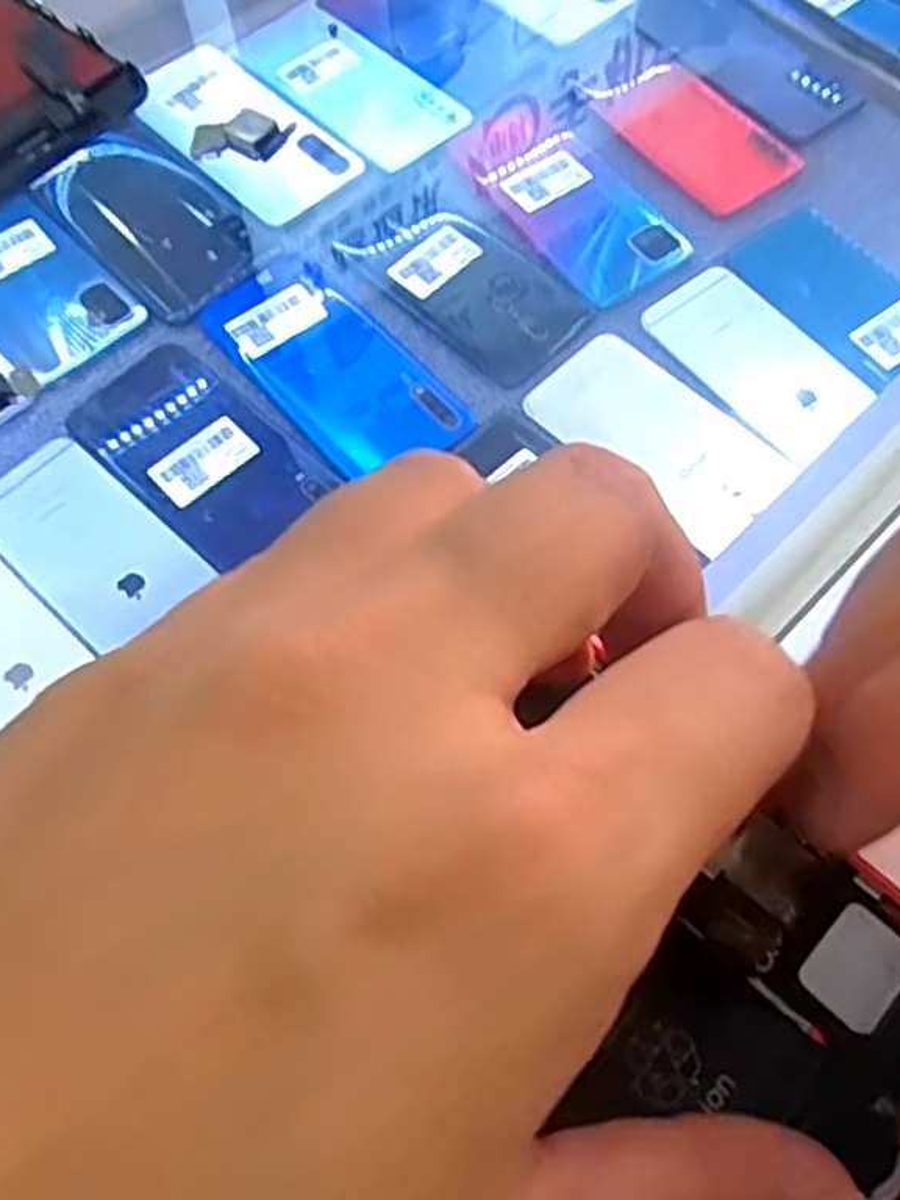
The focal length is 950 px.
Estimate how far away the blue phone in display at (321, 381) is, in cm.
52.0
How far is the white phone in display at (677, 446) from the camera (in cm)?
49.5
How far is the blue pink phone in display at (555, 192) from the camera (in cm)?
57.0
